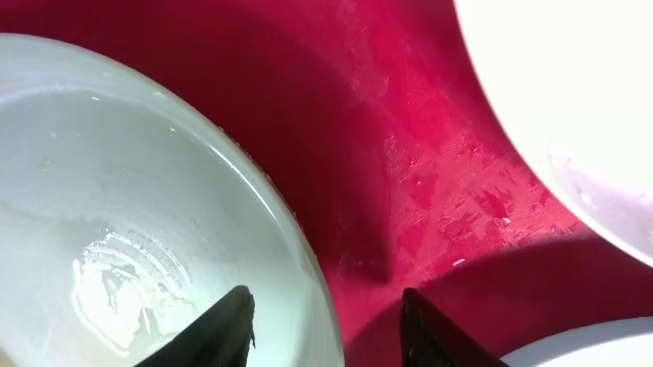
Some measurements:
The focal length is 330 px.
How far off is the white plate located at 148,222 from whoever took this picture in centimetres? 11.5 cm or so.
Sideways distance, fingertips to the white plate located at 148,222 in centimetres? Maybe 6.1 cm to the left.
